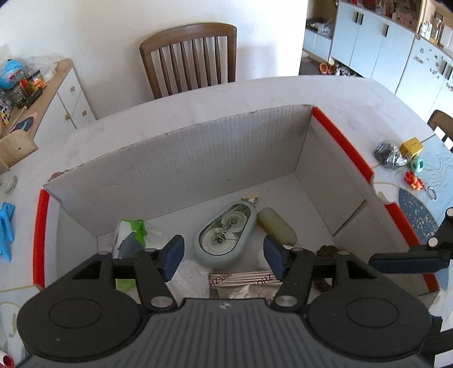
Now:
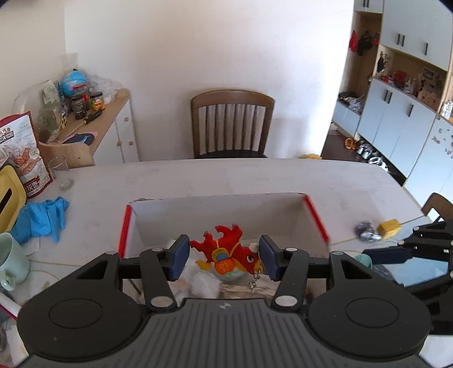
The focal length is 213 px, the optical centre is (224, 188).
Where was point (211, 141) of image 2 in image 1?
[173, 86]
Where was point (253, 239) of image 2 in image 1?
[244, 190]
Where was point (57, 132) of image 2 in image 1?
[0, 130]
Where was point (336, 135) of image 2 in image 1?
[308, 62]
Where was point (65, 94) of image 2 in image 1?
[4, 88]
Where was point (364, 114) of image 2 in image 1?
[335, 38]
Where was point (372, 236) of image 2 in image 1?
[397, 161]
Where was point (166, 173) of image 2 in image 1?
[112, 130]
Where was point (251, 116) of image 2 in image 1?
[212, 49]
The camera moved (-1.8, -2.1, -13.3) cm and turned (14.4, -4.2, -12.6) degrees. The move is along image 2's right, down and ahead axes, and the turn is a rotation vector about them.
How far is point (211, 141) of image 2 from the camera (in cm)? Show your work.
Same point in image 1: (173, 86)
Lens distortion: too large to triangulate
Estimated depth: about 118.0 cm
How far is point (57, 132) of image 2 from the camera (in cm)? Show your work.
Same point in image 1: (0, 130)
Lens distortion: too large to triangulate
Estimated depth: about 58.8 cm
